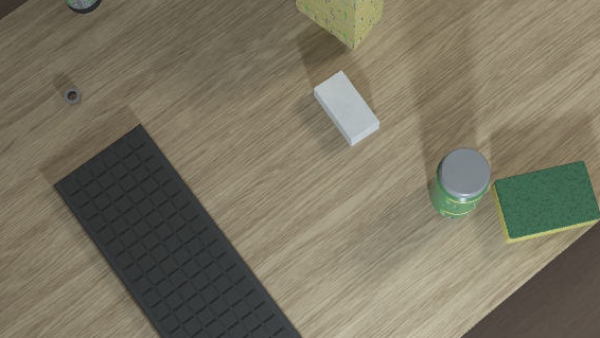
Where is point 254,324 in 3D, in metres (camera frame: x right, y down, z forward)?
(-0.053, 0.183, 1.173)

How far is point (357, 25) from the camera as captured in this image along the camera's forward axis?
1.21 meters

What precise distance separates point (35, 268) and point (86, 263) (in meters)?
0.06

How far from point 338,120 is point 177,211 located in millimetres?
226

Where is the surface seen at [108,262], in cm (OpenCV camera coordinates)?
(-22.9, 11.2, 120.3)

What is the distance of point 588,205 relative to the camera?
3.858 ft

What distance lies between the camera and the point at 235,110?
4.131ft

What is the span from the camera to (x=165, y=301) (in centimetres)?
118.7

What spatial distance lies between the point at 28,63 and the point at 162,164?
0.23 m

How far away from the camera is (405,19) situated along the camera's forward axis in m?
1.28

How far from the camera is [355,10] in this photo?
1149 millimetres

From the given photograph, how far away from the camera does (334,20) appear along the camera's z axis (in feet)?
4.03

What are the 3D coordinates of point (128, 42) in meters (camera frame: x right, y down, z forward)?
(-0.221, -0.163, 1.288)

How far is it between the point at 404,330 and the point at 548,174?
256mm

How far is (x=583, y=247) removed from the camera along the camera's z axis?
1.91 metres

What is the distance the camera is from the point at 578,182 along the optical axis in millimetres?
1183
